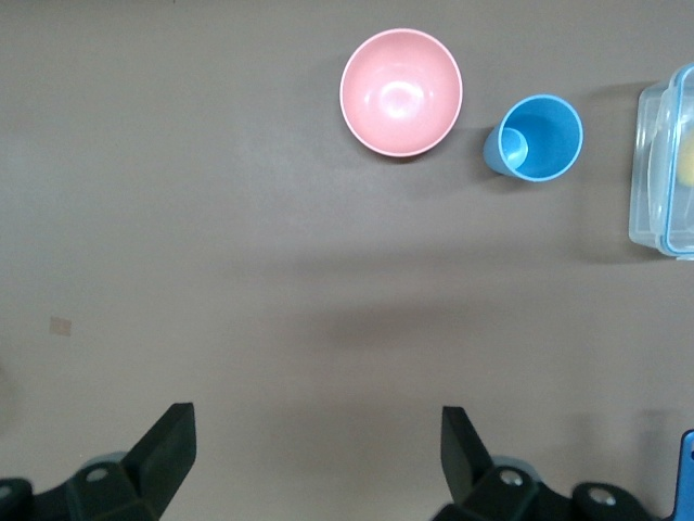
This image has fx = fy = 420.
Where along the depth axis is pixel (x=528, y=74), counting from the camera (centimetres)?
about 50.3 centimetres
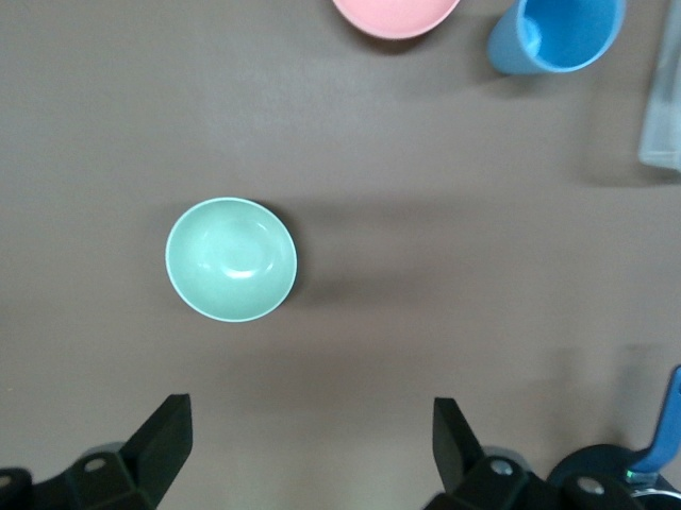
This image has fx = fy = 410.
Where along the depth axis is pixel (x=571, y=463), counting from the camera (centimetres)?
about 56.3 centimetres
